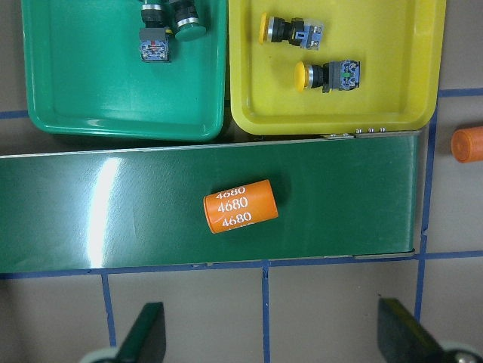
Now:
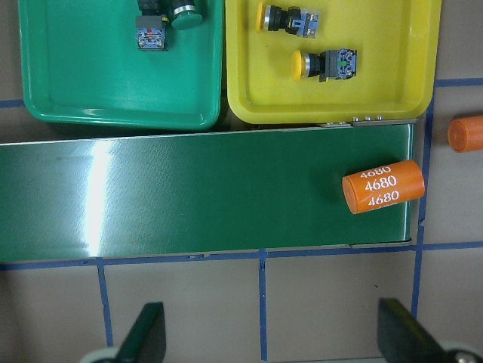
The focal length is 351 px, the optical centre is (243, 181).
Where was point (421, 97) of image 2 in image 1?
[424, 108]
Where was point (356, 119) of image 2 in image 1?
[359, 131]
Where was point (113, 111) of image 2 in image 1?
[117, 122]
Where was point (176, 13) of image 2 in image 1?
[179, 25]
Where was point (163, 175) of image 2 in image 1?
[166, 186]
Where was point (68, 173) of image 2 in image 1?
[72, 185]
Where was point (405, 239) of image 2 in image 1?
[408, 250]
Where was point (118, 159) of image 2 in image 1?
[122, 171]
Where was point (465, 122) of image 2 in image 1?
[468, 133]
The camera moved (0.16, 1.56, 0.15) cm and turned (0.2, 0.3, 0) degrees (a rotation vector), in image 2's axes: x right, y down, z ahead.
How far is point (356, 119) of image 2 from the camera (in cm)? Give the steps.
In image 1: (359, 131)
Lens distortion: small
With the camera's turn undone = (359, 131) rotated by (-0.2, -0.3, 0) degrees = (357, 132)
Disparity in y = 132 - 119 = 13 px
Pixels from centre = 132 - 181 = -49 px
Depth = (focal length * move down - pixels from centre * move ahead) / disparity = (351 * 1.56 - (-49) * 0.15) / 13 = (547.56 - (-7.35)) / 13 = 554.91 / 13 = 42.7 cm
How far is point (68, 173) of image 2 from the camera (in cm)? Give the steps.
In image 1: (72, 185)
Lens distortion: small
With the camera's turn undone = (72, 185) rotated by (-0.2, -0.3, 0) degrees = (70, 186)
Disparity in y = 186 - 173 = 13 px
Pixels from centre = 186 - 181 = 5 px
Depth = (focal length * move down - pixels from centre * move ahead) / disparity = (351 * 1.56 - 5 * 0.15) / 13 = (547.56 - 0.75) / 13 = 546.81 / 13 = 42.1 cm
